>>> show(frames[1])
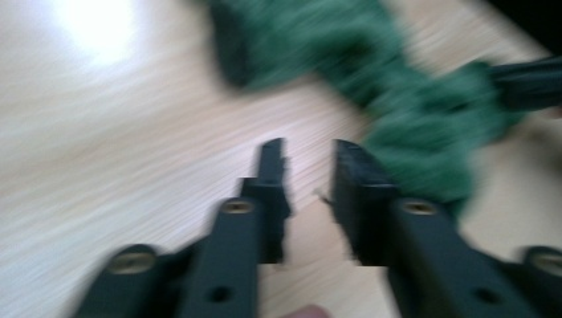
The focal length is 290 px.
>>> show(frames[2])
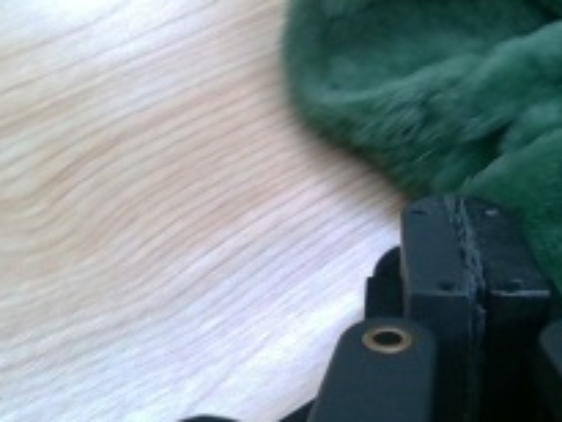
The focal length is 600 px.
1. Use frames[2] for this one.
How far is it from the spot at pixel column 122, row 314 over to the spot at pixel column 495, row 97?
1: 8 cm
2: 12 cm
1
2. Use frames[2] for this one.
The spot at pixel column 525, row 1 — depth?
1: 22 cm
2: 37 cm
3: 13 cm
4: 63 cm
3
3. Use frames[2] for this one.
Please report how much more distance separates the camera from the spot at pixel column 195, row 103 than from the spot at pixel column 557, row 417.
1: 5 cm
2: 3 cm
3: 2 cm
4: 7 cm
4
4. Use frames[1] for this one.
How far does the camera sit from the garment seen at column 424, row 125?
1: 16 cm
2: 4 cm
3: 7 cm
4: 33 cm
1
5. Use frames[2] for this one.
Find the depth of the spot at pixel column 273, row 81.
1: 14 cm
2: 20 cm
1
